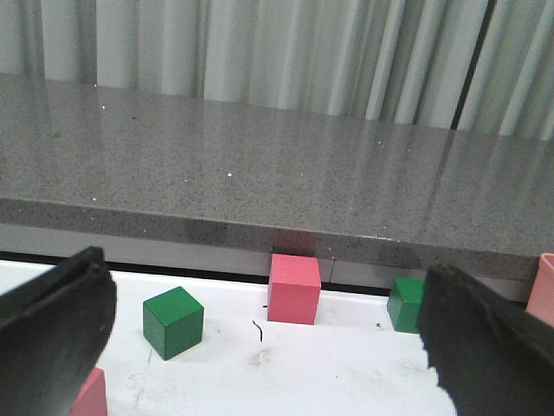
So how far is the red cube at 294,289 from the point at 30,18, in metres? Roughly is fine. 1.02 meters
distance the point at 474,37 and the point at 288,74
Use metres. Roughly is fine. 0.47 meters
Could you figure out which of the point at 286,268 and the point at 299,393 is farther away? the point at 286,268
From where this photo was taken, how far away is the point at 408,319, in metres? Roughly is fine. 0.53 meters
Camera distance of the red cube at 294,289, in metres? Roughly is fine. 0.50 meters
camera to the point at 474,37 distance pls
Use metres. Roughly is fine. 1.06 meters
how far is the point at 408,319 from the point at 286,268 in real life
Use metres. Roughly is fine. 0.16 meters
